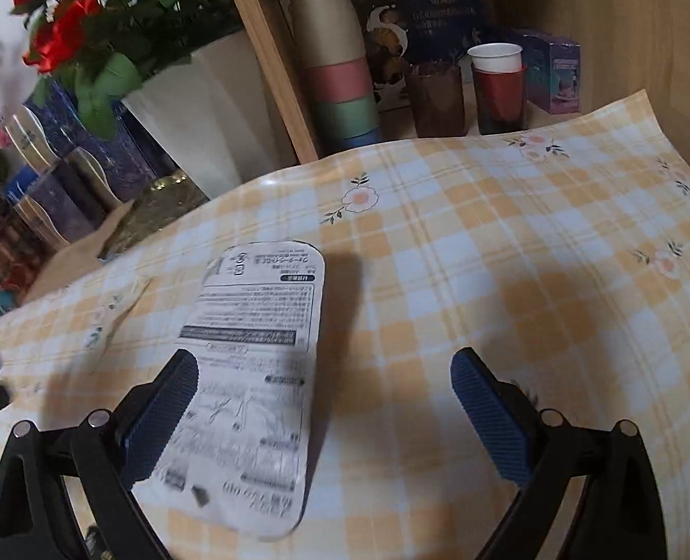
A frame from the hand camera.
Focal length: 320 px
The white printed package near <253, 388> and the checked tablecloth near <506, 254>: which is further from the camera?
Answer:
The checked tablecloth
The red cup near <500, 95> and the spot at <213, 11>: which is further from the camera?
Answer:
The red cup near <500, 95>
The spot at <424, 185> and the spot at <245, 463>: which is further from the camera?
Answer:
The spot at <424, 185>
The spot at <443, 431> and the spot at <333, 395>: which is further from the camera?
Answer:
The spot at <333, 395>
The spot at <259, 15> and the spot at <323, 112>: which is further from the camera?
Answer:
The spot at <323, 112>
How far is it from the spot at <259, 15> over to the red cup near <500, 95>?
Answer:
26.9 cm
